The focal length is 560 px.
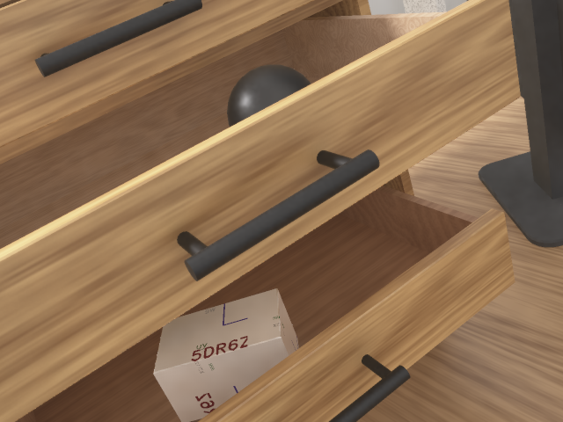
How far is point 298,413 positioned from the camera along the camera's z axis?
39.1cm

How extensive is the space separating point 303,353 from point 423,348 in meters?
0.113

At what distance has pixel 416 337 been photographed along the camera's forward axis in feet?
1.427

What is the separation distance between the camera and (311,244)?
0.631 m

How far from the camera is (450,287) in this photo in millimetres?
441

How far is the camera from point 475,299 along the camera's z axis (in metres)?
0.461

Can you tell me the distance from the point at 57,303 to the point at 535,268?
0.543m

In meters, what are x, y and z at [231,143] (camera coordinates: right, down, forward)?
(-0.024, -0.033, 0.277)

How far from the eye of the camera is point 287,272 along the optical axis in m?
0.601

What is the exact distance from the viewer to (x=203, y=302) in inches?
23.65

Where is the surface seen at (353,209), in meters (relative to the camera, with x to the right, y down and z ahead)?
(0.081, -0.001, 0.637)

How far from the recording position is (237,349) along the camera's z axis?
42.7 centimetres

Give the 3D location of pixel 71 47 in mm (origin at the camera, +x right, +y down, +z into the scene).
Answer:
(-122, -96, 327)

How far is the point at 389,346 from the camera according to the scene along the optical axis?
0.421 m
